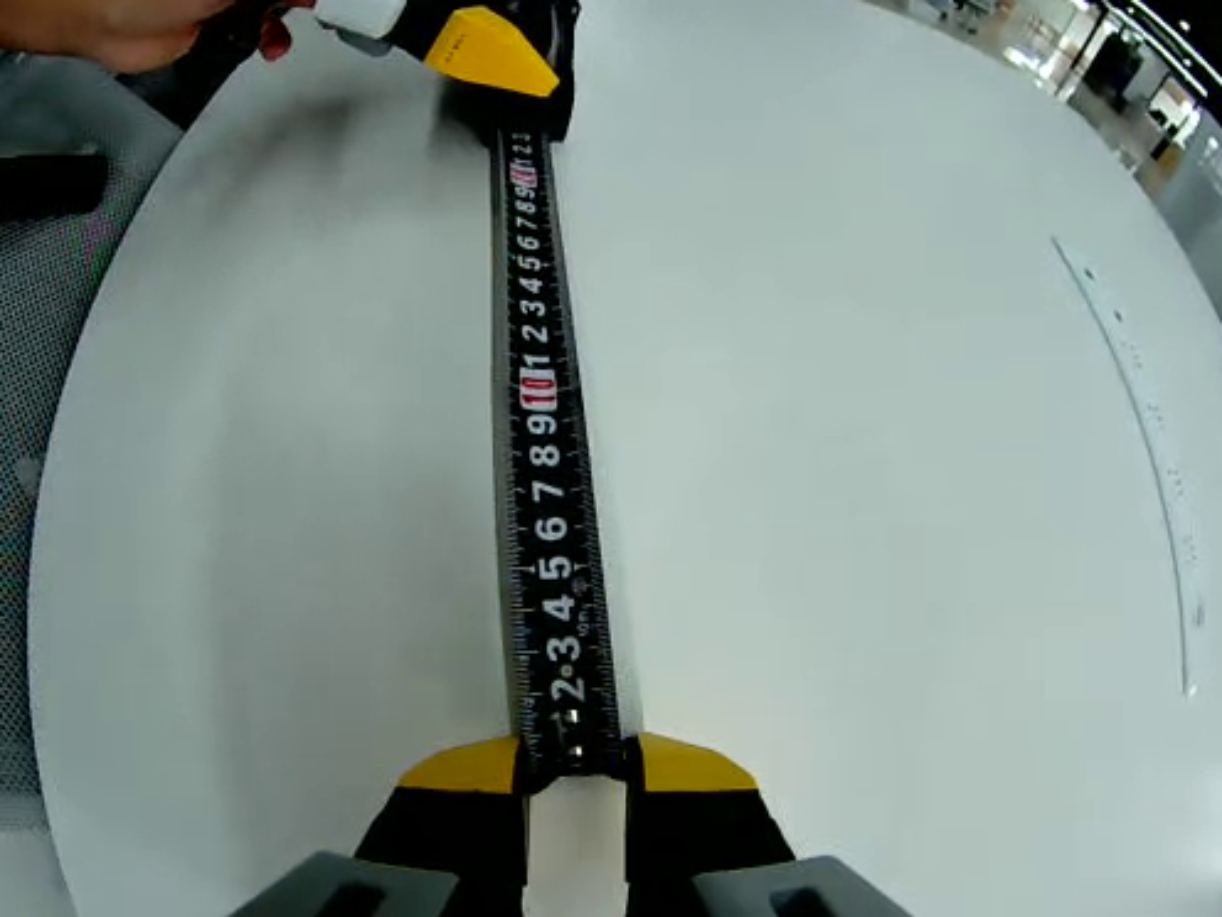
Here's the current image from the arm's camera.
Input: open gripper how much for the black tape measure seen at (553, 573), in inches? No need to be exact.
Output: 1
